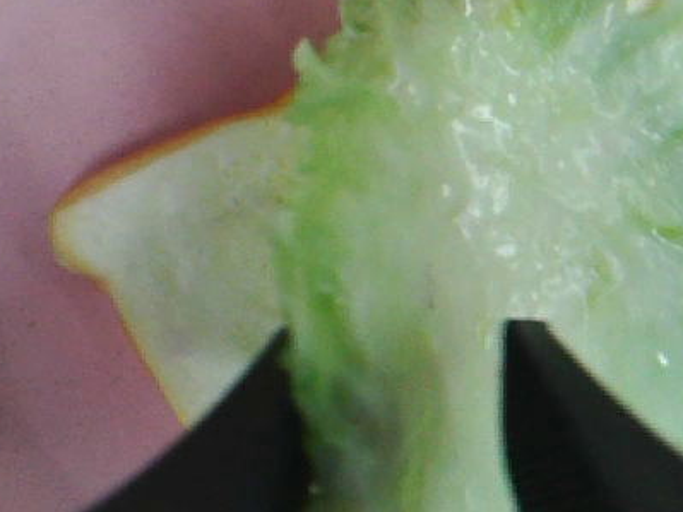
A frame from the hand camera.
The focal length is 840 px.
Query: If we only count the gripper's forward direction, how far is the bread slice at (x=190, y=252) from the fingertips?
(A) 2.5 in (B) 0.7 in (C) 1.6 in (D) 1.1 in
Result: (B) 0.7 in
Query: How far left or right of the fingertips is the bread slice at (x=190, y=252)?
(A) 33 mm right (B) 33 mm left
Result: (B) 33 mm left
